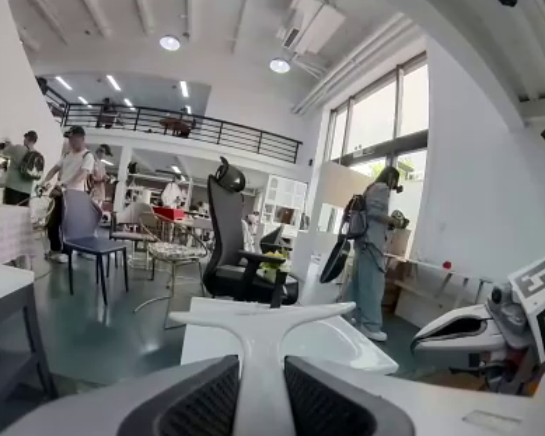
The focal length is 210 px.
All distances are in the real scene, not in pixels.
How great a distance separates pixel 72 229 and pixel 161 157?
5.84 m

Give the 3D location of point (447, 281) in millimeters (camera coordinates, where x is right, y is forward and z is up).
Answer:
(1806, 1768, -568)

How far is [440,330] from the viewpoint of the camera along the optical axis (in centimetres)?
19.9

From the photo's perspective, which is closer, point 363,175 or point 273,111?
point 363,175

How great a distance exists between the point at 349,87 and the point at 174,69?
17.286 feet

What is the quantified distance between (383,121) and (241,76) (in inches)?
187.20

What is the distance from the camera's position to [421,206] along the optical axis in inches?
106.04

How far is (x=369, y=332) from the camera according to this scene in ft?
5.40

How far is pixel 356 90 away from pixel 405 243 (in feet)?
14.08

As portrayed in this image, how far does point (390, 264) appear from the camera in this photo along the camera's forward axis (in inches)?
101.12

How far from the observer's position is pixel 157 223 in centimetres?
217.2

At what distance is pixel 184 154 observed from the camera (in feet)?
20.08

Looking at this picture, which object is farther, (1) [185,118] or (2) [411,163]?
(1) [185,118]

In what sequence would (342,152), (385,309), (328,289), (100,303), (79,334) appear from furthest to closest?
(342,152), (328,289), (385,309), (100,303), (79,334)

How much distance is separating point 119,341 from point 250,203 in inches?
251.45

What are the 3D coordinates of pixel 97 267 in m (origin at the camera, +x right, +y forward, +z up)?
(-1.602, 1.544, -0.391)

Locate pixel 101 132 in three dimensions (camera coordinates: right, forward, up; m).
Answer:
(-5.095, 5.289, 2.832)

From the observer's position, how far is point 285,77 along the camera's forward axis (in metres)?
6.76

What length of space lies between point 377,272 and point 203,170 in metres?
6.44

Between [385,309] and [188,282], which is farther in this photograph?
[385,309]

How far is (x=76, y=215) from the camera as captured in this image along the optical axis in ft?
4.29

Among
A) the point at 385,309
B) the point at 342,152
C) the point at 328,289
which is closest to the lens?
the point at 385,309

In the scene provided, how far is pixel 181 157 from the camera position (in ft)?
20.82
